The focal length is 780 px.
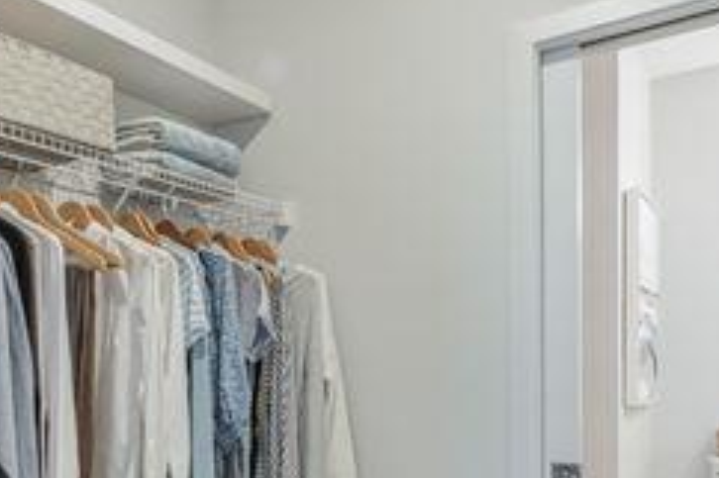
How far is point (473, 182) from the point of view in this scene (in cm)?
216

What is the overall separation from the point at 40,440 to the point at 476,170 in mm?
1342

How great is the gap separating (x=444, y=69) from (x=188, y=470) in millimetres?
1281

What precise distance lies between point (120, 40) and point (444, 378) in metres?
1.18

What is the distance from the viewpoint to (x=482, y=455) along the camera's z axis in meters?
2.05

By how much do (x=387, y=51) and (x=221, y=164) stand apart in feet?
1.84

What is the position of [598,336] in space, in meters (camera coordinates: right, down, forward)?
(0.90, 0.40, 3.19)

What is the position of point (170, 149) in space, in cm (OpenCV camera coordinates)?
(-49, -22, 201)

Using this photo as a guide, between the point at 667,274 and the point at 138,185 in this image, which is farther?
the point at 667,274

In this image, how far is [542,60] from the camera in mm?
2178

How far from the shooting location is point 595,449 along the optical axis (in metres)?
3.14

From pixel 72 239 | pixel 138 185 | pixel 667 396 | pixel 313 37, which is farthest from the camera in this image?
pixel 667 396

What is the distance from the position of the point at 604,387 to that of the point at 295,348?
1574 millimetres

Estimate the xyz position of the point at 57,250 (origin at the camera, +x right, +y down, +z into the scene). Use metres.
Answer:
(-0.54, 0.02, 1.34)

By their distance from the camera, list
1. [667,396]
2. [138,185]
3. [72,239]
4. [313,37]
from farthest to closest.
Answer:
[667,396], [313,37], [138,185], [72,239]

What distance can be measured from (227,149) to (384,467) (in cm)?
100

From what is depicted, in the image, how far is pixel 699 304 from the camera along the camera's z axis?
4.15m

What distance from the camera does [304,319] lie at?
2141 millimetres

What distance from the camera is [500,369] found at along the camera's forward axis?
2.06 m

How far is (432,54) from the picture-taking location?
7.44 feet

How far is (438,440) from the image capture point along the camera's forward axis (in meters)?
2.11

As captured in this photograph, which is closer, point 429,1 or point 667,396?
point 429,1

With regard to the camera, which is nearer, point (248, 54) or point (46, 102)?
point (46, 102)
